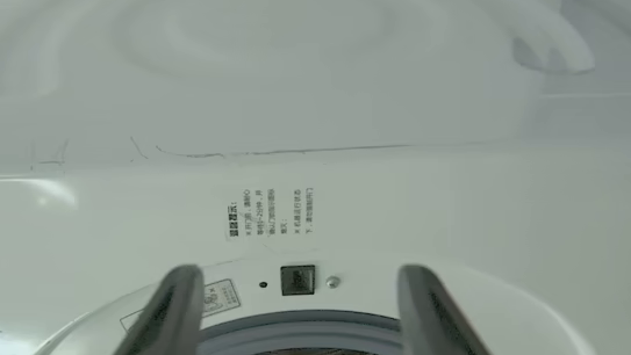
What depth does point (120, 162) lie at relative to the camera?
29.7cm

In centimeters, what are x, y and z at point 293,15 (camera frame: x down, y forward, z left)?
(-15.0, 55.8, 2.1)

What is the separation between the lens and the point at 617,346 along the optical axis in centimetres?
40.3

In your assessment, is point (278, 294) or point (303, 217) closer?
point (303, 217)

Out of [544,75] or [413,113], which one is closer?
[413,113]

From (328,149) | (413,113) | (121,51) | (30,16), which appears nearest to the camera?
(328,149)

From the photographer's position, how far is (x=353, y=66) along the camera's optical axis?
42.4 centimetres

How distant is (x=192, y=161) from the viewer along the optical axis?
0.301m

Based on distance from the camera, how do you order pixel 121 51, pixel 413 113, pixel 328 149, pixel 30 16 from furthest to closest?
1. pixel 30 16
2. pixel 121 51
3. pixel 413 113
4. pixel 328 149

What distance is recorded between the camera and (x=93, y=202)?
303 mm

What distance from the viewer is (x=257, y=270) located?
361 mm

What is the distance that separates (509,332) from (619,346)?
0.077 m

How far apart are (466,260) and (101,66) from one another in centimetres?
28.9

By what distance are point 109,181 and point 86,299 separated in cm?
8.5

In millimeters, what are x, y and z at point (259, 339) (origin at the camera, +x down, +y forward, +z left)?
(112, 387, 38)

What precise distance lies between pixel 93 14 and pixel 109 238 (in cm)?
31.9

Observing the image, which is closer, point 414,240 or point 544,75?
point 414,240

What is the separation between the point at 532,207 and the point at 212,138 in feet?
0.614

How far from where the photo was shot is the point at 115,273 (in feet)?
1.071

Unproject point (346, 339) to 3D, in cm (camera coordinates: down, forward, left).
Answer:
(11.4, 39.5, -2.3)

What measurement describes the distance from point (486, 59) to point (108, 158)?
283 millimetres

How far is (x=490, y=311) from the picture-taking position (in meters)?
0.401

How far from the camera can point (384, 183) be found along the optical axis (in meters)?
0.317
